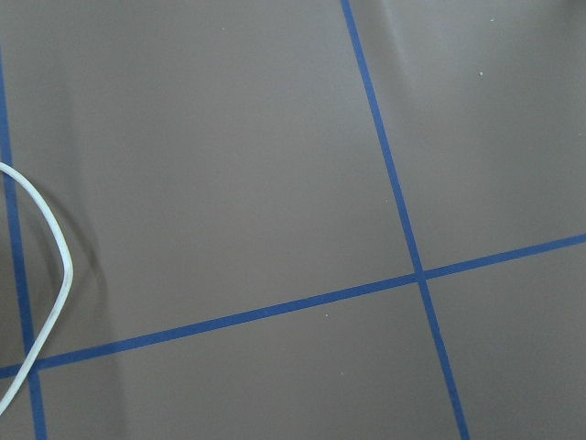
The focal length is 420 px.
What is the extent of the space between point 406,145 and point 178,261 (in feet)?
0.976

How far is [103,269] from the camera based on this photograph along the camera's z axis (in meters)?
0.429

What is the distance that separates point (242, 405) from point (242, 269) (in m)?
0.136

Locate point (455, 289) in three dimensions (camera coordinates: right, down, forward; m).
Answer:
(0.185, 0.077, 0.485)

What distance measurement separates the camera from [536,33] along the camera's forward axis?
0.578 m

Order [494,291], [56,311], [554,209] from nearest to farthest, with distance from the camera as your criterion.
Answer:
[56,311], [494,291], [554,209]

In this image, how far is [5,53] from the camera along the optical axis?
45.6 cm

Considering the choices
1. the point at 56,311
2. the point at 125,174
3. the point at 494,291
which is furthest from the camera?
the point at 494,291

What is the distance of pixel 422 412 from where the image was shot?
0.452 meters

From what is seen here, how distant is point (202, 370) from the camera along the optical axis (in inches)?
16.76

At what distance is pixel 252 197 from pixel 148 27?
0.232 m

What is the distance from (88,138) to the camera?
453 millimetres

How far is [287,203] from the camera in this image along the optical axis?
47.4cm

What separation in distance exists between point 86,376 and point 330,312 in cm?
24.9

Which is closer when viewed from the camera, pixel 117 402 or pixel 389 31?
pixel 117 402

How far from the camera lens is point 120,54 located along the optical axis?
18.77 inches

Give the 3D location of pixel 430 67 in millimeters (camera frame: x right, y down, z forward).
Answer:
(175, -196, 539)

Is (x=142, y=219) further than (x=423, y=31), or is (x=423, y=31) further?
(x=423, y=31)

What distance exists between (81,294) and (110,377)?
0.085m

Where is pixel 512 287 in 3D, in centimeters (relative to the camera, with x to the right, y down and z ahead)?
(25.6, 7.7, 49.7)

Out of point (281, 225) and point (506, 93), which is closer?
point (281, 225)

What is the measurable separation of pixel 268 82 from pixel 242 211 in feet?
0.517

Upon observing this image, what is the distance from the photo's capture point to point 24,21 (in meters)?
0.466
